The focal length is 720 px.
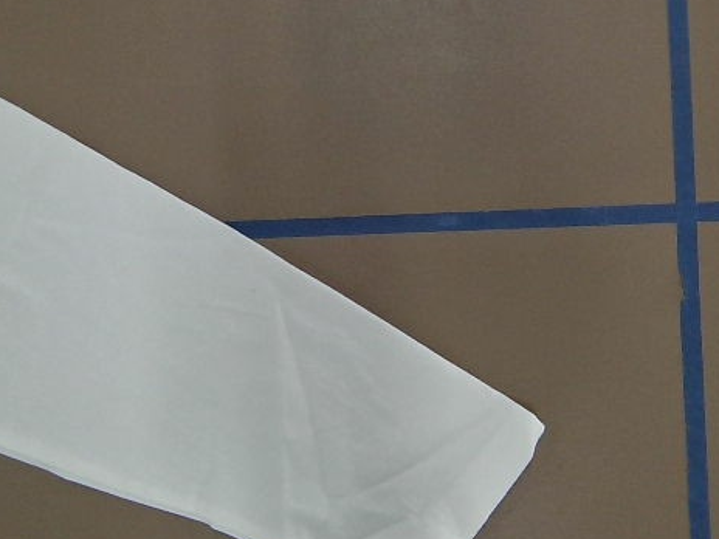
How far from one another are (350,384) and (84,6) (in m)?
0.264

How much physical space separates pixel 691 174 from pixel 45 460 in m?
0.380

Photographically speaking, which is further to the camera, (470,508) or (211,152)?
(211,152)

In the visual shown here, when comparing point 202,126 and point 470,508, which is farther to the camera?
point 202,126

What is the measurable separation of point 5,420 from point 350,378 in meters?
0.197

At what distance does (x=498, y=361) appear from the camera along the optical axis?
378 millimetres

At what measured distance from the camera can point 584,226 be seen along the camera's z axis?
0.377 metres

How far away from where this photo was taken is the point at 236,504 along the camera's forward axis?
38.2 cm

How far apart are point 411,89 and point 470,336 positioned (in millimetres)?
137

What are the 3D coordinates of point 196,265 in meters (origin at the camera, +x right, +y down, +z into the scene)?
(-0.090, -0.002, 0.394)

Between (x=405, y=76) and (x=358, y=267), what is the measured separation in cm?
10.6

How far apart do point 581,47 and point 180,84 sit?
0.219 meters

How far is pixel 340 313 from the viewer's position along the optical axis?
1.259 feet

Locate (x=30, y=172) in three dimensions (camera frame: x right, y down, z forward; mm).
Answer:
(-188, -55, 406)

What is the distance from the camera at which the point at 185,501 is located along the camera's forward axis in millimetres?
385

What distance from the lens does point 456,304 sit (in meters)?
0.382

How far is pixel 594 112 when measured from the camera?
0.381 meters

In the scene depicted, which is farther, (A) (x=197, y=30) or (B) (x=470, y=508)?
(A) (x=197, y=30)

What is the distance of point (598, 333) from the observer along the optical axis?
37.4 cm

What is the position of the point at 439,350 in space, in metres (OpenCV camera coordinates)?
(0.042, 0.043, 0.381)

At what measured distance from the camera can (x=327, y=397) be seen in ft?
1.251
